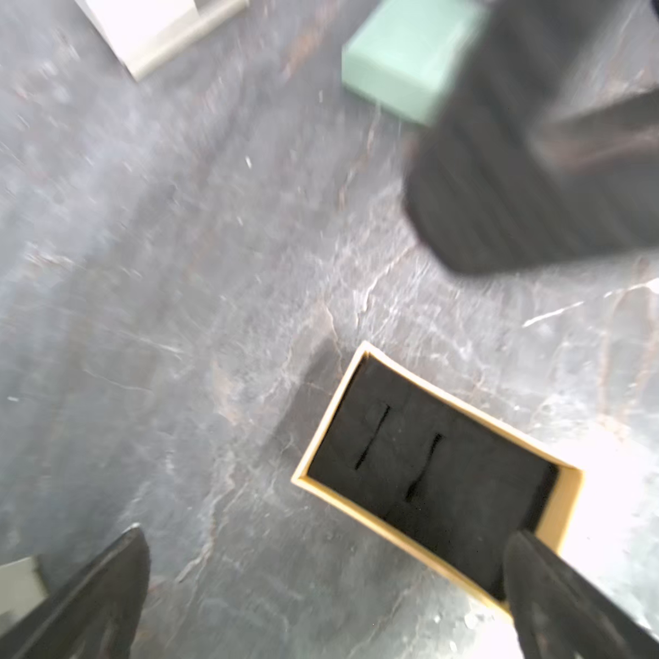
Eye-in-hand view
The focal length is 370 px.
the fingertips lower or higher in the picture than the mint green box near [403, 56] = lower
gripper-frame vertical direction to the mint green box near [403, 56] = up
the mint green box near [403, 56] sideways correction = 3.3 centimeters right
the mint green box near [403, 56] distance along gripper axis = 13.2 centimeters
